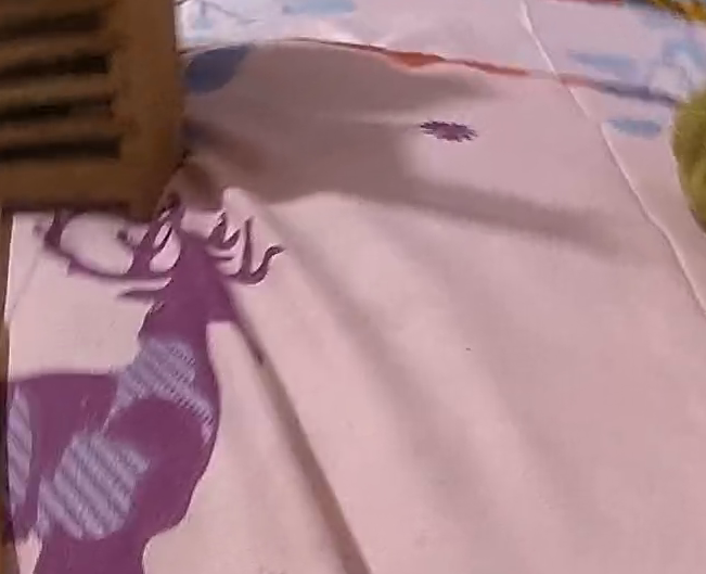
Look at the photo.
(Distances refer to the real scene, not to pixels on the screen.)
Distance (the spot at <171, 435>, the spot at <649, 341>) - 15 cm.
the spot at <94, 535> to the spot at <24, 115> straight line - 17 cm.
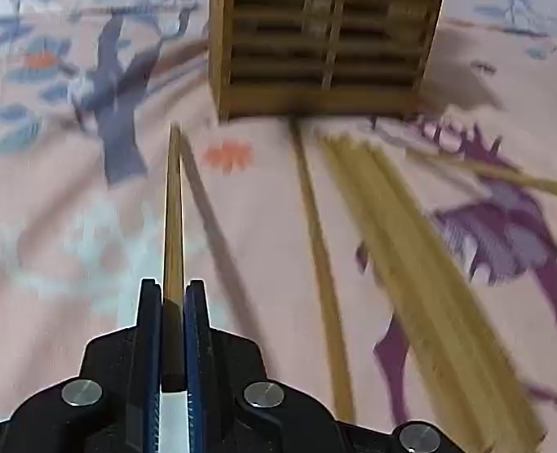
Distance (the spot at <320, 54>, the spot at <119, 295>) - 19 cm.
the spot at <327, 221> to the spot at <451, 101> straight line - 18 cm.
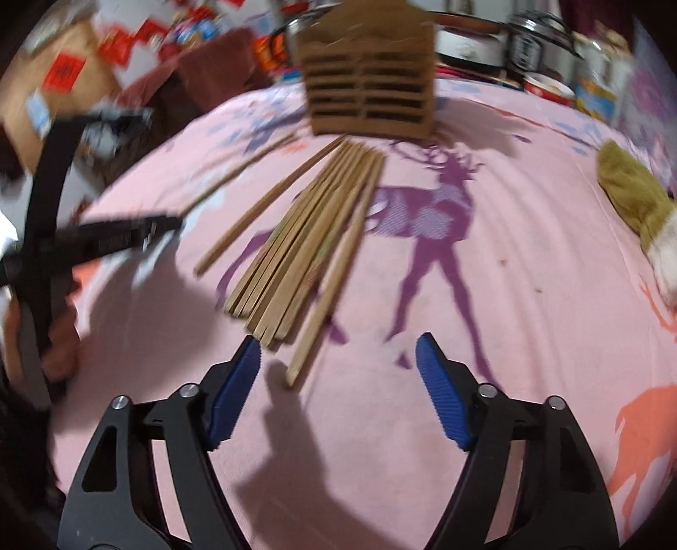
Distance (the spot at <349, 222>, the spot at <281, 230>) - 5 cm.
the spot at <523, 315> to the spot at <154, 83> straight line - 202 cm.
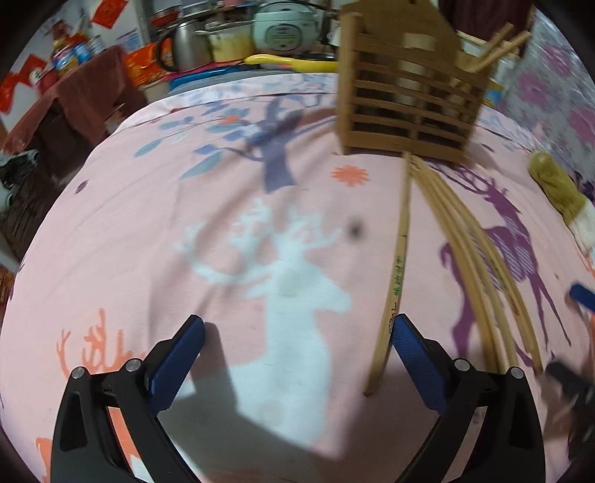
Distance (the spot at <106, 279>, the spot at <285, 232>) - 13 cm.
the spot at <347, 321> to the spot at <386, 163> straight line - 15 cm.
